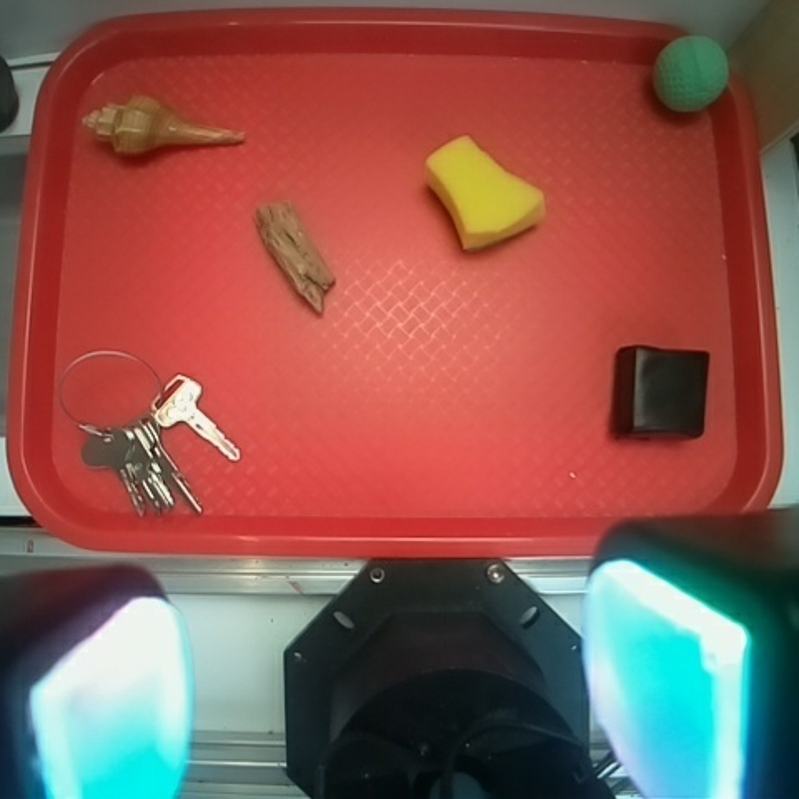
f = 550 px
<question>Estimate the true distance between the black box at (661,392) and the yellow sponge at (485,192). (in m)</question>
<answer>About 0.137 metres, straight-line.</answer>
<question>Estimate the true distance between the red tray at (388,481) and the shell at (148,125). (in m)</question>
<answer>About 0.228 metres, straight-line.</answer>
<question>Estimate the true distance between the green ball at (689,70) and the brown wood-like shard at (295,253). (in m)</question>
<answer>About 0.242 metres, straight-line.</answer>
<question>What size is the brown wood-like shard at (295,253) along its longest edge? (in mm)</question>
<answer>62 millimetres, roughly.</answer>
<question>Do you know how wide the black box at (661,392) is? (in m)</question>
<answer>0.048 metres</answer>
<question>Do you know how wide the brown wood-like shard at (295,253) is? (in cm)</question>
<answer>Something like 2.3 centimetres.</answer>
